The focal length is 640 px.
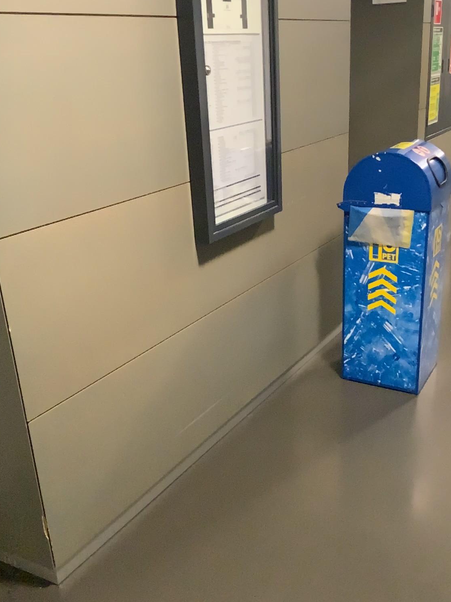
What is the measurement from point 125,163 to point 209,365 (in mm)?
917

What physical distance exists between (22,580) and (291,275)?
165 cm

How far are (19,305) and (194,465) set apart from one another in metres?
1.11

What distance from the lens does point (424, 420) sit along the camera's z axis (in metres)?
2.69

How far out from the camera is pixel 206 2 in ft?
6.94

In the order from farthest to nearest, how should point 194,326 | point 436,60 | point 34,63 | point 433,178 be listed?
point 436,60 > point 433,178 > point 194,326 > point 34,63

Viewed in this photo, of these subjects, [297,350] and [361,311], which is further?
[297,350]

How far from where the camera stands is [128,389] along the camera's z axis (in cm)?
210

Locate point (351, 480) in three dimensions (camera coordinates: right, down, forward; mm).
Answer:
(464, 659, 2345)

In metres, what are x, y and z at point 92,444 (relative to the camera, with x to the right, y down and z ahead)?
(-0.41, 0.44, 2.00)

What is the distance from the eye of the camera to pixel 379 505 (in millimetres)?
2209

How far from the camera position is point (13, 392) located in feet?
5.68

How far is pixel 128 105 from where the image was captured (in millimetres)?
1893

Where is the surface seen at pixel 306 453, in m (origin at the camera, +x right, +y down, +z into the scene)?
(0.32, 0.60, 2.53)

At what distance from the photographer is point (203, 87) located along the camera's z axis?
2.14m

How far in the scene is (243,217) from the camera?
8.13 ft

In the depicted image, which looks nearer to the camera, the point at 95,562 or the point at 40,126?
the point at 40,126

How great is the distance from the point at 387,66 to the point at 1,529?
3.43 metres

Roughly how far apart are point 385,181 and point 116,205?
1.23 meters

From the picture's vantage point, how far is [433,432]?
8.53ft

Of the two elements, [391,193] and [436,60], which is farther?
[436,60]

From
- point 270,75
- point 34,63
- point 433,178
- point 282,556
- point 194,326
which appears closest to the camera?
point 34,63

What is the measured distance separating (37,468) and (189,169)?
3.49 feet
